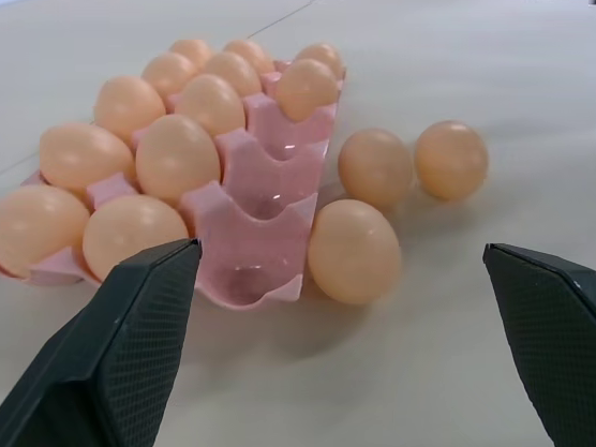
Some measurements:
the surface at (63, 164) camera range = 7 inches
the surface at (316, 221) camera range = 7 inches
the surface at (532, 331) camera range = 3 inches
